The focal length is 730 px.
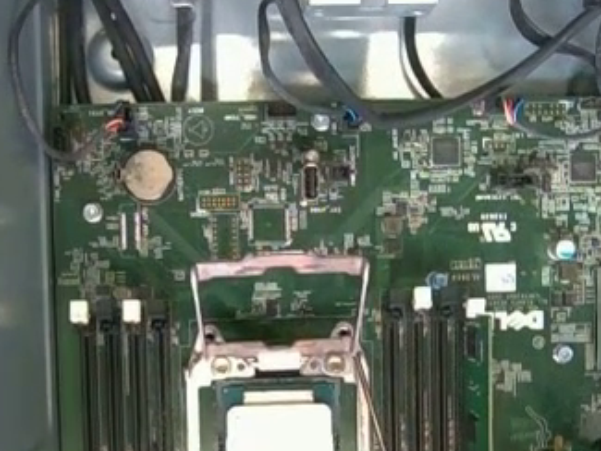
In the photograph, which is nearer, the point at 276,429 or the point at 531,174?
the point at 276,429

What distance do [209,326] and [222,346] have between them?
0.014 m

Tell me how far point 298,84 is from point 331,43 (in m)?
0.023

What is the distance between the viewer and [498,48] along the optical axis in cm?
33.3

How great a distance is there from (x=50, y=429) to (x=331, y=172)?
157mm

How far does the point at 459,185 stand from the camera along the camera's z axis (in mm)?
314

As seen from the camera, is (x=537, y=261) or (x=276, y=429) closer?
(x=276, y=429)

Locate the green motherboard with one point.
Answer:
(511,224)

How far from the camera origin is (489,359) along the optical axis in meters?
0.277

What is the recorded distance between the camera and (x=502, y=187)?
314 millimetres

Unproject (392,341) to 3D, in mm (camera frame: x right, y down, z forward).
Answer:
(38, 48, 303)

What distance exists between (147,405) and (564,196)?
0.645 feet

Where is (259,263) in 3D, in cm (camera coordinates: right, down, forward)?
(-1.4, 1.3, 24.9)

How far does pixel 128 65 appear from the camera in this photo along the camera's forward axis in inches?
12.44

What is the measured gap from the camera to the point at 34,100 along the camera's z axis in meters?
0.290

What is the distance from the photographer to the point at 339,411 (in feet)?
0.990

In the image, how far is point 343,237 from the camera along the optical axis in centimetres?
30.9
